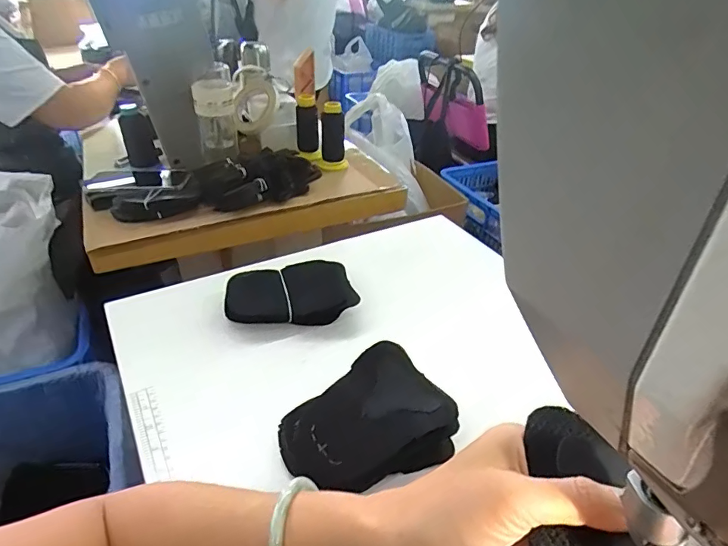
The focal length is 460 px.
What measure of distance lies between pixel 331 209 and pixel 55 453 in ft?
1.875

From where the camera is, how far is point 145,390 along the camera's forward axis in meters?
0.467

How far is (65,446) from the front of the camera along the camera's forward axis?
0.701 meters

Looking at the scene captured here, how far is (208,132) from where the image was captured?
84.1 cm

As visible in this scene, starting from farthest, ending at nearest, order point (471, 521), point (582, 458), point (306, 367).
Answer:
point (306, 367) > point (582, 458) > point (471, 521)

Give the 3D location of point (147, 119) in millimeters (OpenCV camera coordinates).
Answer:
(-423, -300, 905)

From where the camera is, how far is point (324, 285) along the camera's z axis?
564 millimetres

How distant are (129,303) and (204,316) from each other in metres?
0.101

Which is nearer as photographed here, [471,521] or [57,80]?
[471,521]

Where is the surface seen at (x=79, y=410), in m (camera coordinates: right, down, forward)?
(-0.434, 0.209, 0.706)

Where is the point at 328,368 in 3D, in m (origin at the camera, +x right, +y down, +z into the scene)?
(-0.040, 0.105, 0.514)

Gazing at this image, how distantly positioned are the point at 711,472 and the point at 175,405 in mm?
460

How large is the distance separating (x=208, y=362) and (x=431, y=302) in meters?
0.339

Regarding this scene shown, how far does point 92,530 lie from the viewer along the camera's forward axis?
0.950 feet

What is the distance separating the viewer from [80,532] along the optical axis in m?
0.286

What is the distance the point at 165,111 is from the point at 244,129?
0.147 metres

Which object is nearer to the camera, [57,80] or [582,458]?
[582,458]

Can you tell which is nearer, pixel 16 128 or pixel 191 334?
pixel 191 334

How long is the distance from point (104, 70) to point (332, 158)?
0.637 meters

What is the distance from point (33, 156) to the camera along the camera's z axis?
1.022m

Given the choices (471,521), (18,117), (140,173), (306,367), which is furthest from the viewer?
(18,117)

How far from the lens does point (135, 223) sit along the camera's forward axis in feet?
2.280

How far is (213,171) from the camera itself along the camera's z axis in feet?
2.396
